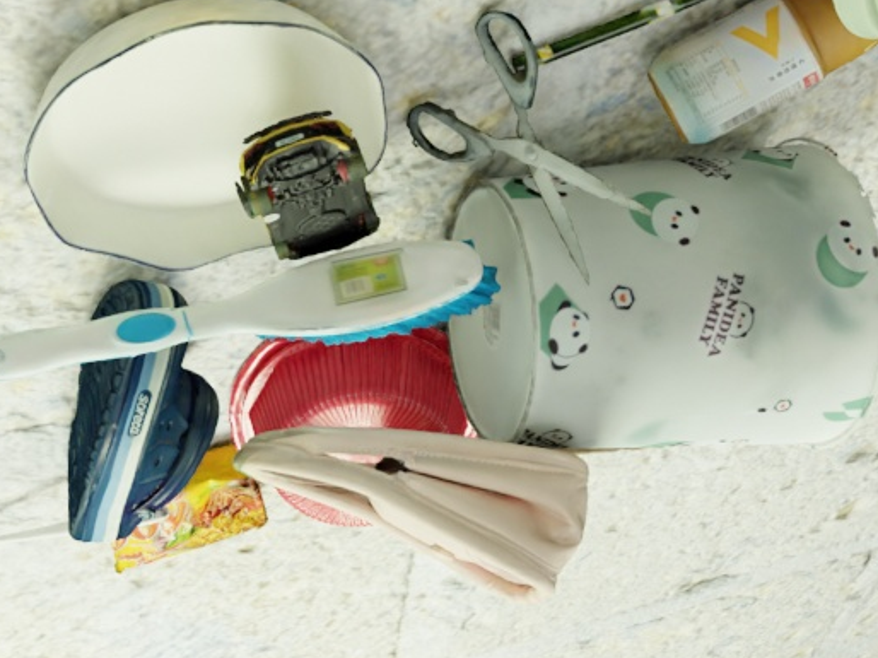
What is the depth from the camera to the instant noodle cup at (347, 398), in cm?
116.1
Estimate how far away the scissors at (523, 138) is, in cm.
96.3
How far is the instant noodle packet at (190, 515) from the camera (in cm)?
122.3
